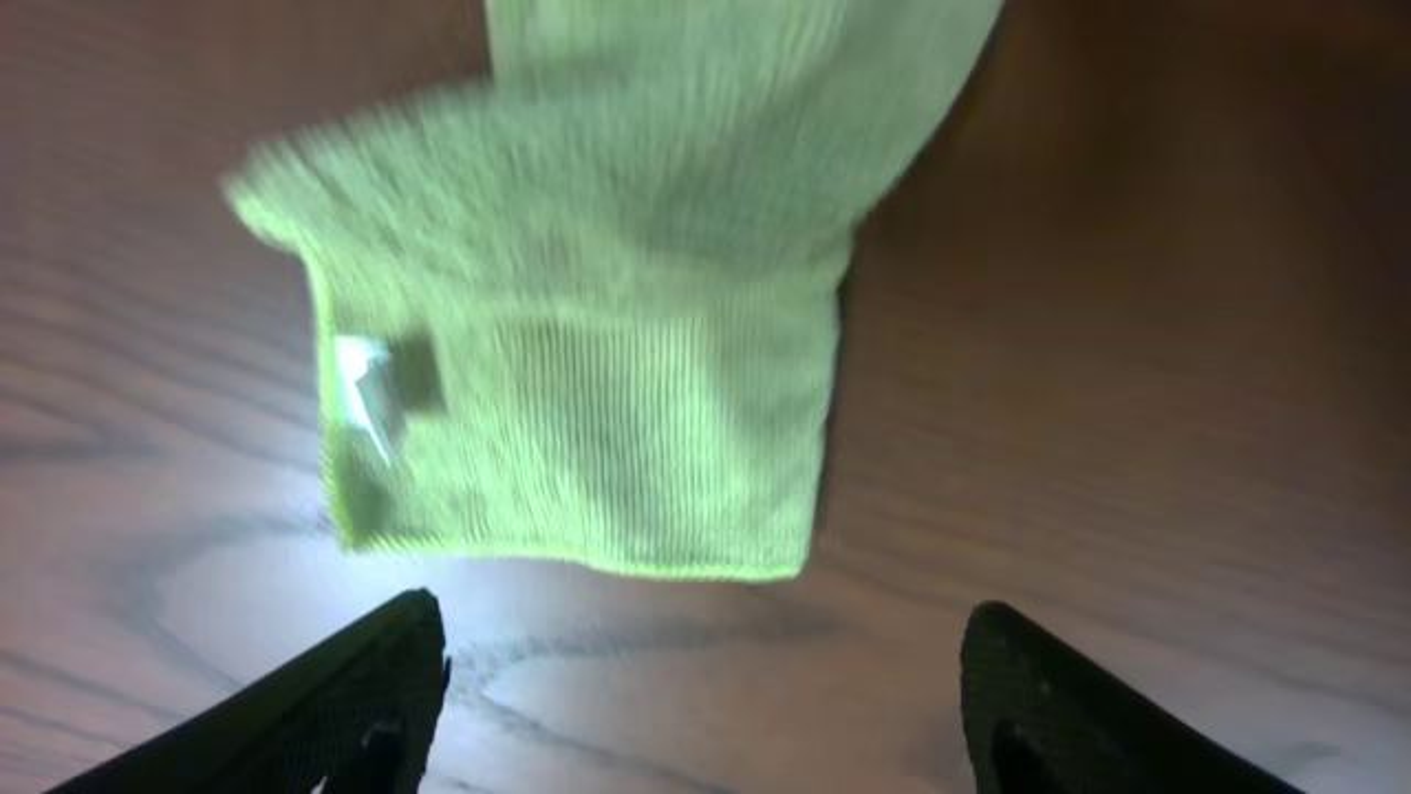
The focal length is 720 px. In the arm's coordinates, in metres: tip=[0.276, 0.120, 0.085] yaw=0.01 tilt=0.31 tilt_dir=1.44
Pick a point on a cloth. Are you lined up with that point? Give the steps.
Cloth: pixel (580, 219)
Where the gripper would land: (684, 477)
Gap right in the image ≈ -0.026 m
Gap up in the image ≈ 0.067 m
Image right, in the arm's axes = (cos(yaw), sin(yaw)) = (cos(0.01), sin(0.01)) = (1.000, 0.010)
Image up, in the arm's axes = (-sin(yaw), cos(yaw)) = (-0.010, 1.000)
Move = gap right × image right + gap up × image up = -0.026 × (1.000, 0.010) + 0.067 × (-0.010, 1.000) = (-0.027, 0.067) m
Target = tip + move = (0.276, 0.120) + (-0.027, 0.067) = (0.249, 0.187) m
Length of the move = √((-0.027)² + 0.067²) = 0.072 m
Lined up (within 0.02 m)? 0.072 ≥ 0.02, so no
